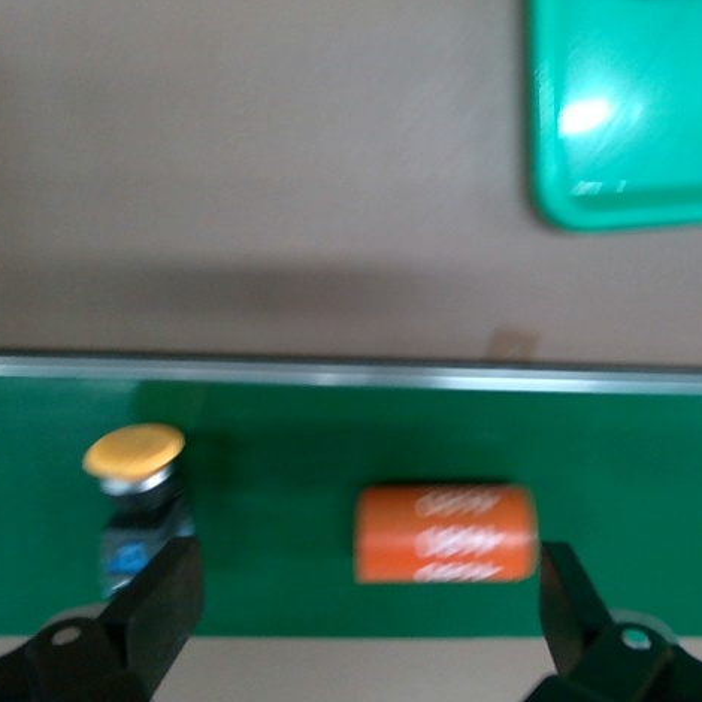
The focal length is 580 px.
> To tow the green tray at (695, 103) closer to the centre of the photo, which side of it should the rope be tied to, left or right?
left
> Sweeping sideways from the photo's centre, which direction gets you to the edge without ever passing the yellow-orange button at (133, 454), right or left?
right
